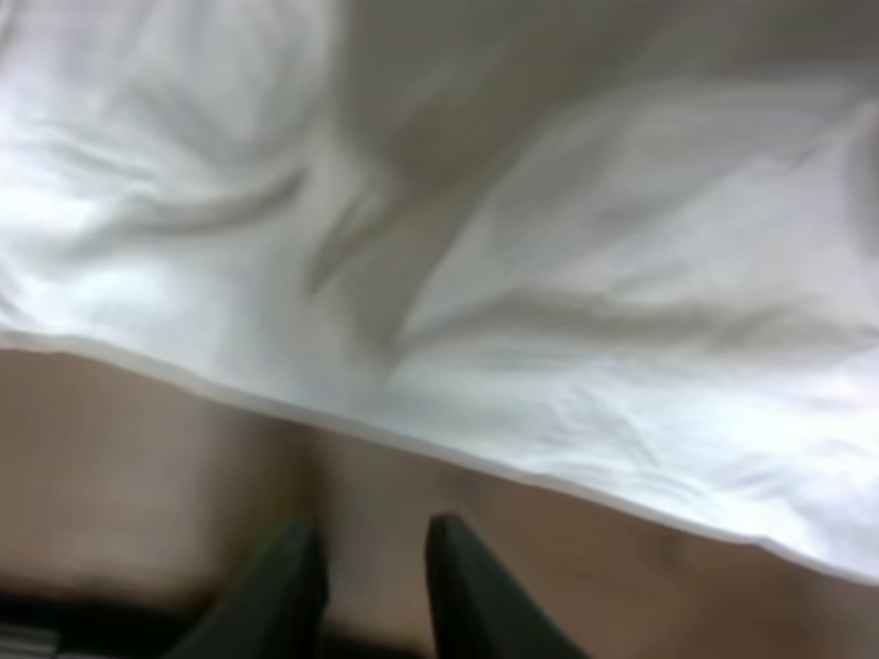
### Along the approach direction, how far must the gripper still advance to reach the garment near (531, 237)? Reply in plain English.
Around 9.6 centimetres to go.

### is it lined up with the garment within 3 centimetres or not
no

